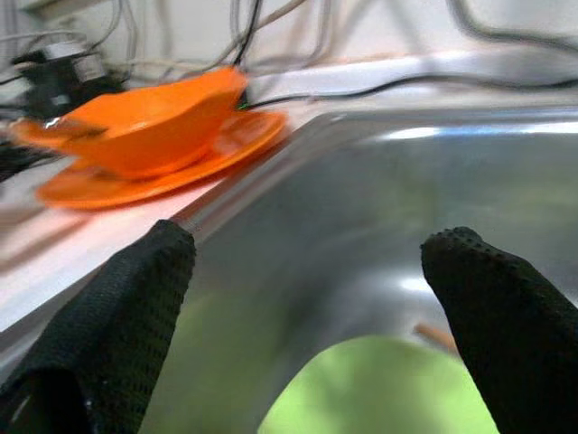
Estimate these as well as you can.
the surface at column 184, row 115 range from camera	249 mm.
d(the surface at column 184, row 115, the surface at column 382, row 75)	239 mm.
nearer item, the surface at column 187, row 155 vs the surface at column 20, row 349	The surface at column 20, row 349.
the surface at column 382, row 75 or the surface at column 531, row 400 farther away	The surface at column 382, row 75.
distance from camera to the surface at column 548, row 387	61 mm.
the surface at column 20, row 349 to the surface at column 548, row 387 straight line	184 mm.
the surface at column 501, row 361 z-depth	72 mm.
